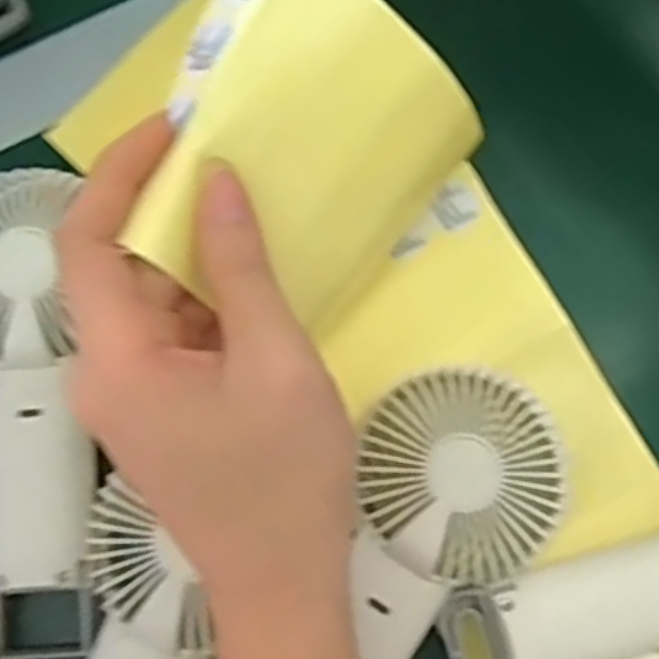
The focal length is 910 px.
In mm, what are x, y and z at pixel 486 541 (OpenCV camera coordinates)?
(57, 78, 334)

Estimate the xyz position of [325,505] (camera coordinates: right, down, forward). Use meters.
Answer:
(-0.001, 0.048, 0.252)

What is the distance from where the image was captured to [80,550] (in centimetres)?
34.4

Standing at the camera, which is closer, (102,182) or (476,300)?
(102,182)

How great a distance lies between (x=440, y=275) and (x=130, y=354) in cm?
18.3

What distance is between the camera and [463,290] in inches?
15.41

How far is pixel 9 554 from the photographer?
0.346 metres

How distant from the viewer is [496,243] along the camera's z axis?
394 mm

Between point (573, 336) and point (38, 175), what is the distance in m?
0.231

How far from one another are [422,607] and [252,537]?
0.117m

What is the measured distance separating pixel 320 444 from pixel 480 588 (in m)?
0.123

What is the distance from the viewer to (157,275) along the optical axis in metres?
0.267

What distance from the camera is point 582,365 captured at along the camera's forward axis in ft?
1.260

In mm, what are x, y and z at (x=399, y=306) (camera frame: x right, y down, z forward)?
(30, -10, 390)

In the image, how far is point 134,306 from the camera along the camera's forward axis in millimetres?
254

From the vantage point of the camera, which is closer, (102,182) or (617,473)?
(102,182)

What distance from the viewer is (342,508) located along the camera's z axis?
256 millimetres

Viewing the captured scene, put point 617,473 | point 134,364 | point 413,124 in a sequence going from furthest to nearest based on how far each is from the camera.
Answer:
point 617,473, point 413,124, point 134,364

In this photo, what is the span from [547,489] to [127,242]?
183 mm

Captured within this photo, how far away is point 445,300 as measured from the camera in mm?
391

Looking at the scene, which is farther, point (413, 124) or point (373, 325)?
point (373, 325)

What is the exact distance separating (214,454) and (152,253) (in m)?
0.063

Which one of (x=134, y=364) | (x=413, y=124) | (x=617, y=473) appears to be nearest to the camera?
(x=134, y=364)
